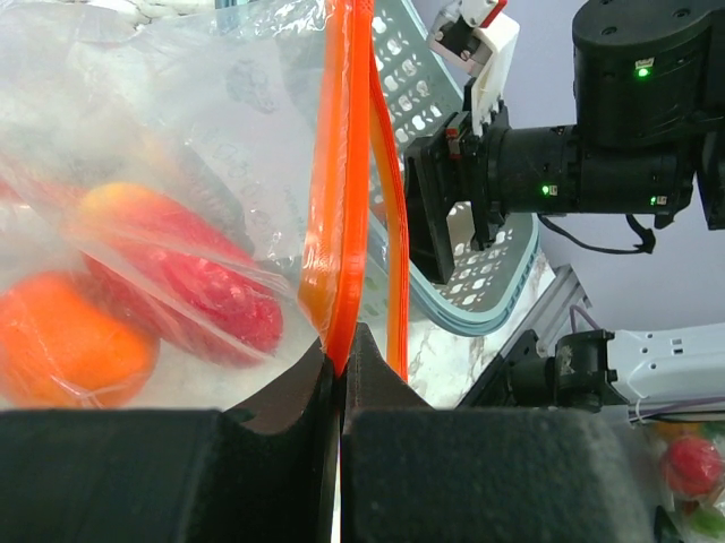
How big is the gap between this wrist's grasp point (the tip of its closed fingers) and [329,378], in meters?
0.05

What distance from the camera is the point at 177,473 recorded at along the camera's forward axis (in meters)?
0.03

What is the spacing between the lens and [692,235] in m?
0.66

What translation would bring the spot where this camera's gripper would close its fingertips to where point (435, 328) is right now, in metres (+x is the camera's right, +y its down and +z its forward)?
(0.090, 0.043, 0.386)

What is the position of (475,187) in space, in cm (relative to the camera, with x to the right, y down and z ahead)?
(7.0, -5.9, 28.7)

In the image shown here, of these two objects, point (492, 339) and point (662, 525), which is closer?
point (492, 339)

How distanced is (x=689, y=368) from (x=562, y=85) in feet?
1.49

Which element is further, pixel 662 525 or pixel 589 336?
pixel 662 525

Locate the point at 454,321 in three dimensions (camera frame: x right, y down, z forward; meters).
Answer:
(0.059, 0.030, 0.297)

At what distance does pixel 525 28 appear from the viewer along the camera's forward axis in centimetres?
67.2

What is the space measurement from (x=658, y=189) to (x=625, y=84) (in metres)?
0.07

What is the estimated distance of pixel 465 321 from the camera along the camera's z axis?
0.996 feet

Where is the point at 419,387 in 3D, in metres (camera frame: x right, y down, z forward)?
(0.059, 0.122, 0.494)

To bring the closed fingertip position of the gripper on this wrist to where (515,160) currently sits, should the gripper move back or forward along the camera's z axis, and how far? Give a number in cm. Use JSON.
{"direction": "forward", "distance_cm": 12.5}

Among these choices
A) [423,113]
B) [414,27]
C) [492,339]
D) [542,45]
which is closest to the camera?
[414,27]

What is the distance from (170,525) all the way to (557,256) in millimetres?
854

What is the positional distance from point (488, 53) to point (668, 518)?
0.89 meters

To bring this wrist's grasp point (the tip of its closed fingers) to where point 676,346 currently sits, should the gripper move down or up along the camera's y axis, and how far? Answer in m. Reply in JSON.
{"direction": "down", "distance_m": 0.051}

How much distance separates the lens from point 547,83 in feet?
2.24

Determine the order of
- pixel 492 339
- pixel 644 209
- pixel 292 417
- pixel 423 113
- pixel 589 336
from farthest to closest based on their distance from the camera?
pixel 492 339 > pixel 589 336 > pixel 423 113 > pixel 644 209 > pixel 292 417

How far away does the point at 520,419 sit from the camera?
0.03 meters

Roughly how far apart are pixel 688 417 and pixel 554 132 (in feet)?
2.35

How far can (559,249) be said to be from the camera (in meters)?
0.80

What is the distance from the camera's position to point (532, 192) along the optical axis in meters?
0.28

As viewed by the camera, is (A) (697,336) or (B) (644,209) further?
(A) (697,336)

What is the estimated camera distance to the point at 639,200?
0.25 meters

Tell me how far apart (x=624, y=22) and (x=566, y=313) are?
2.024 feet
